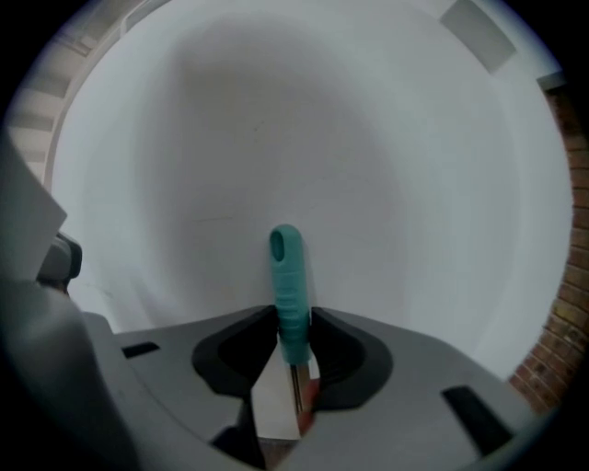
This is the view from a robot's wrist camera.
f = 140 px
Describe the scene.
A wide-angle view from a gripper looks onto a large, smooth white surface. A teal handle lies between the gripper's black-tipped fingers. Part of a brick surface shows at the right edge.
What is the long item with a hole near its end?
It looks like a teal plastic handle with a ridged grip, probably part of a utensil or tool.
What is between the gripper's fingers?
A teal handle
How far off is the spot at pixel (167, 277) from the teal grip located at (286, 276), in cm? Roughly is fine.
About 13 centimeters
